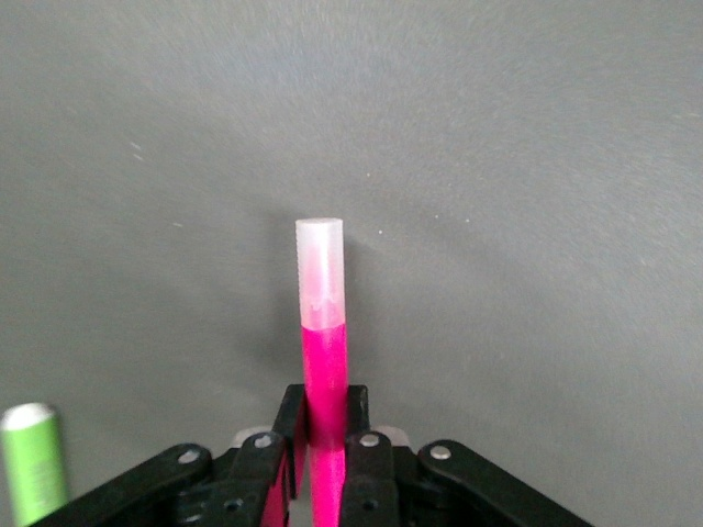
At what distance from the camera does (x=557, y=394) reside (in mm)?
168

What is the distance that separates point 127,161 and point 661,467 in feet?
0.802

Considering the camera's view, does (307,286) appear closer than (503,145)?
Yes

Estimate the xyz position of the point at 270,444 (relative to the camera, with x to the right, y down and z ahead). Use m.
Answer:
(-0.023, 0.049, 0.117)

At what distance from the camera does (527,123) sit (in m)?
0.149

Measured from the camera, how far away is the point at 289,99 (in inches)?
6.07

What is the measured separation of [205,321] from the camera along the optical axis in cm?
17.4

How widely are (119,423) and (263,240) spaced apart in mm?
107

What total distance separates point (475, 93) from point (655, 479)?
16.9 centimetres

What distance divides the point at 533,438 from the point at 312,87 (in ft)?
0.533

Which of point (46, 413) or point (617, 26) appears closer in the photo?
point (617, 26)

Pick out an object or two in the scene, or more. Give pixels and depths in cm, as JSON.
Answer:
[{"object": "green marker", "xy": [32, 459], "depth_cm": 18.2}, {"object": "pink marker", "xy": [324, 351], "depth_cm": 13.4}]

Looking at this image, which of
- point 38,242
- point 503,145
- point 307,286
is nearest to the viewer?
point 307,286

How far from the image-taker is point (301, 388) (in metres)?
0.157

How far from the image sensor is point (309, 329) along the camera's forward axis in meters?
0.134

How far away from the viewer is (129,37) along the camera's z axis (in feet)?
0.505

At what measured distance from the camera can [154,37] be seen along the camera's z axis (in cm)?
15.3

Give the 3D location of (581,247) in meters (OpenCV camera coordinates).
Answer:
(0.084, -0.008, 0.156)
